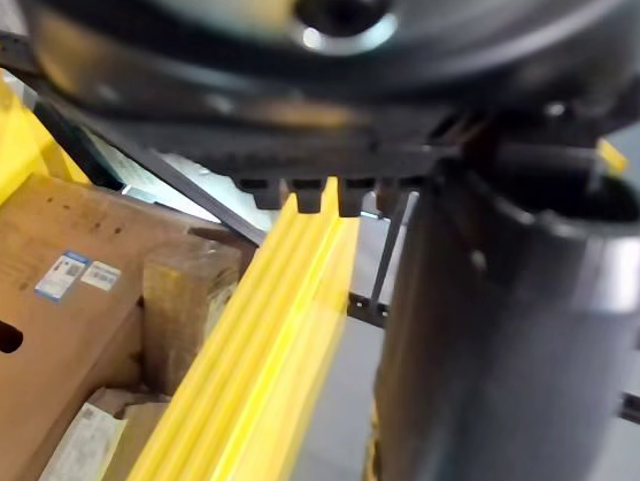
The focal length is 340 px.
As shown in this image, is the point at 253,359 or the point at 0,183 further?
the point at 0,183

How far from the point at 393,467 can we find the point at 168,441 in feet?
0.560

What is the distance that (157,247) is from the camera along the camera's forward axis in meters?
0.496

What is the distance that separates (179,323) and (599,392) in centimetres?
47.2

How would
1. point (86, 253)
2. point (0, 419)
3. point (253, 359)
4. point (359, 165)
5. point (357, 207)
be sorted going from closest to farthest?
point (359, 165) → point (357, 207) → point (253, 359) → point (0, 419) → point (86, 253)

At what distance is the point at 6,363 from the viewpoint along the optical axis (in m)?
0.412

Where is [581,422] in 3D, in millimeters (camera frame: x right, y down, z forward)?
(38, 26, 48)

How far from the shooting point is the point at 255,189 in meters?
0.090

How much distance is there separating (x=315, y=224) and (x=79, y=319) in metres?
0.375

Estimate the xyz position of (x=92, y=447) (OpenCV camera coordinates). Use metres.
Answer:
(-0.258, 0.234, 0.382)

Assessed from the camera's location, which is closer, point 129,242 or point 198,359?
point 198,359

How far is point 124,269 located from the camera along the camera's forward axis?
477 millimetres

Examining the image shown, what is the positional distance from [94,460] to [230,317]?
0.315 meters

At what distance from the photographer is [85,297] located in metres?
0.457

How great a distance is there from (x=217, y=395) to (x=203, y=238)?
335 millimetres

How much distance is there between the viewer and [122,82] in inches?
1.88

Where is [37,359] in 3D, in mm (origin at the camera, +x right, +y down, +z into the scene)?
(-344, 145, 415)

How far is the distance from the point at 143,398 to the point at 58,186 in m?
0.351

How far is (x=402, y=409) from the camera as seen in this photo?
0.210ft

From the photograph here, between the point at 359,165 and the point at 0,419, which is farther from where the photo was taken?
the point at 0,419

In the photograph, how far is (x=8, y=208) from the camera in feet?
1.686

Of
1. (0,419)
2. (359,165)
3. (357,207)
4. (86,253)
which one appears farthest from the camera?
(86,253)

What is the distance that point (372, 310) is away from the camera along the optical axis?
2.385 ft
